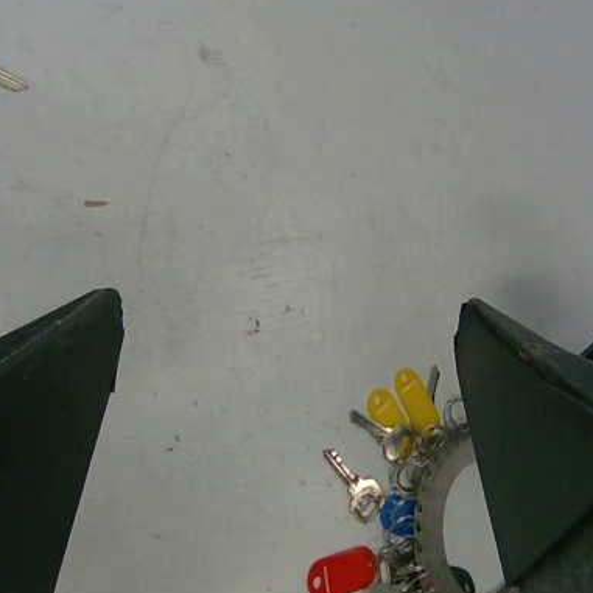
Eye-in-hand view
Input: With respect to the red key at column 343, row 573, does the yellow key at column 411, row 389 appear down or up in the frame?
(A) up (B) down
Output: (A)
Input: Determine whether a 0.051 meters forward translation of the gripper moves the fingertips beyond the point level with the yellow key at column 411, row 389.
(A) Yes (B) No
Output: (B)
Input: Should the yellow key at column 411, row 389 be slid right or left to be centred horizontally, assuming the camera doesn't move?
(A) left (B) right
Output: (A)
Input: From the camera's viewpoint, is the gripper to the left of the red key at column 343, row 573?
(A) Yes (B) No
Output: (A)
